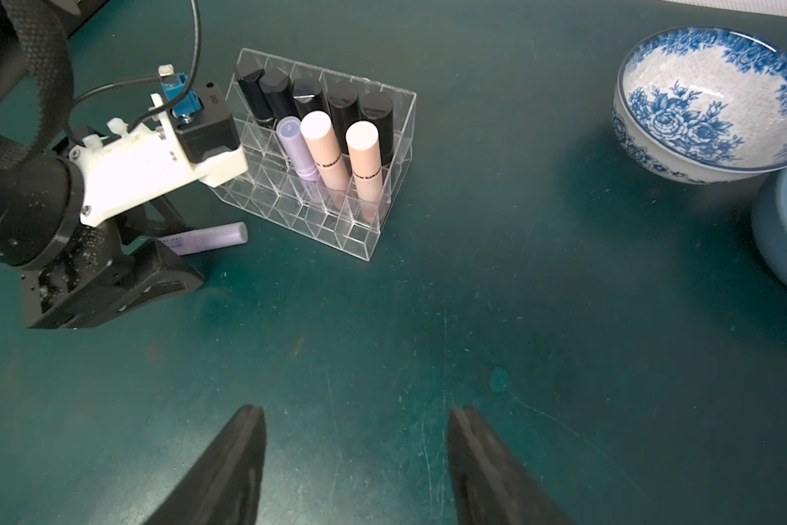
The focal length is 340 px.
Operator: need the TCP aimed at the floral bowl seen at column 713, row 112, camera frame up or down?
Robot: Up.
Operator: Tell me how much farther the gripper must advance to line up with the floral bowl seen at column 713, row 112. Round it. Say it as you would aloud.
Robot: Twenty-one centimetres.
Operator: Which way, and how far, should the hand shift sideways to be centered on the floral bowl seen at column 713, row 112? Round it. Say it as you would aloud.
Robot: Right: twenty-eight centimetres.
